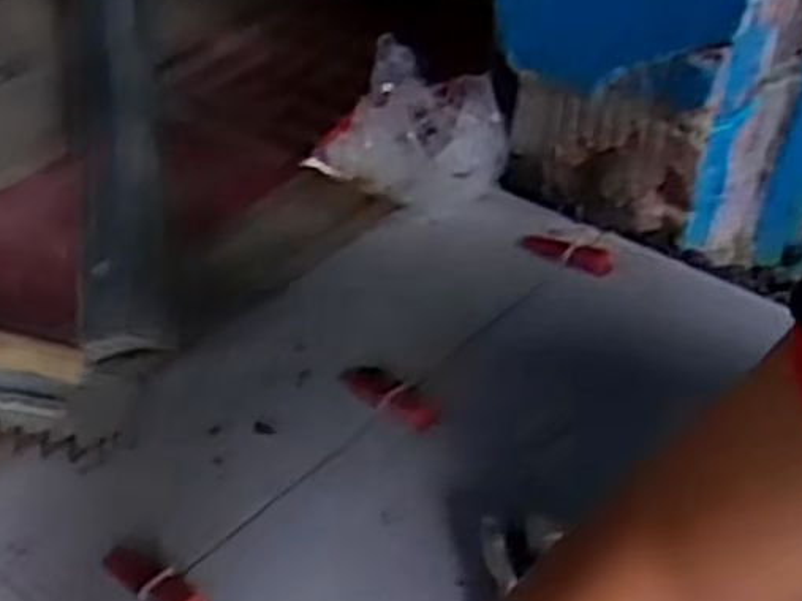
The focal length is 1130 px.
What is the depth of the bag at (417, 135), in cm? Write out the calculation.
Endpoints: (340, 120), (496, 184)
Real span: about 16.0 cm
Apparent span = sqrt((496 - 340)^2 + (184 - 120)^2) = 169 px
Depth = focal length * real span / apparent span = 1130 * 16.0 / 169 = 107.0 cm
